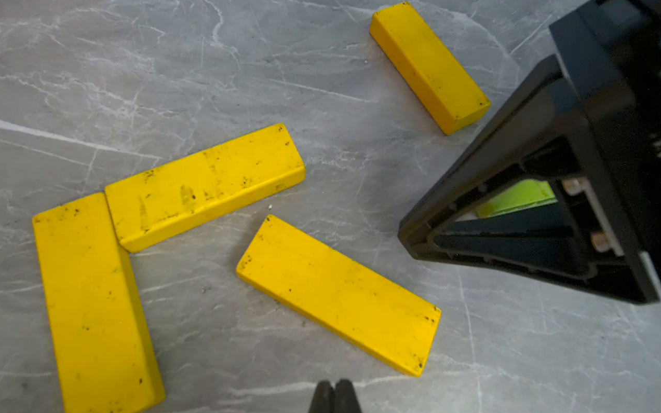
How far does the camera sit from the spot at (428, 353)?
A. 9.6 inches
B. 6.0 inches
B. 6.0 inches
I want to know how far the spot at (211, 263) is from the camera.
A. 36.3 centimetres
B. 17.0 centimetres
B. 17.0 centimetres
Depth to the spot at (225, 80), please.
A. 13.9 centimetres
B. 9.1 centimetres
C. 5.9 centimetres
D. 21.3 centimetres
D. 21.3 centimetres
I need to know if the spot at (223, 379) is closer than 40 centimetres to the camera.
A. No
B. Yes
B. Yes
